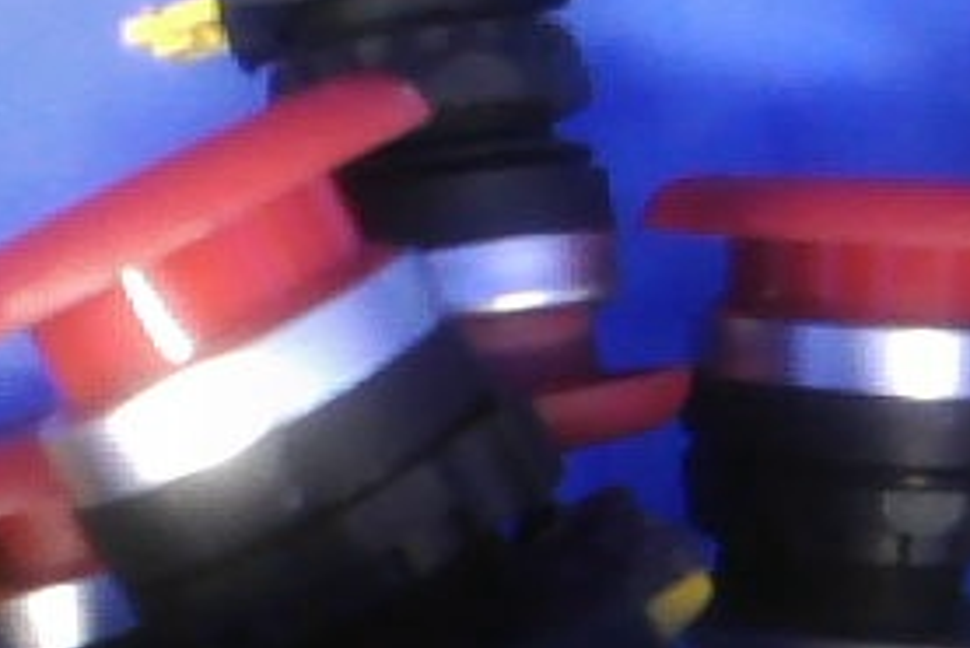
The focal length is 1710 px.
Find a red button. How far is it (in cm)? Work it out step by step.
Pixel: (229, 239)
Edge pixels: (139, 172), (225, 344)
Apparent span = √((225 - 139)² + (344 - 172)²) = 192 px
Real span ≈ 1.2 cm
Depth = focal length · real span / apparent span = 1710 · 1.2 / 192 = 10.7 cm
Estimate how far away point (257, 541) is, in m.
0.109
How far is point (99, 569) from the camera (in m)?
0.137
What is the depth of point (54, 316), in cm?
10.7
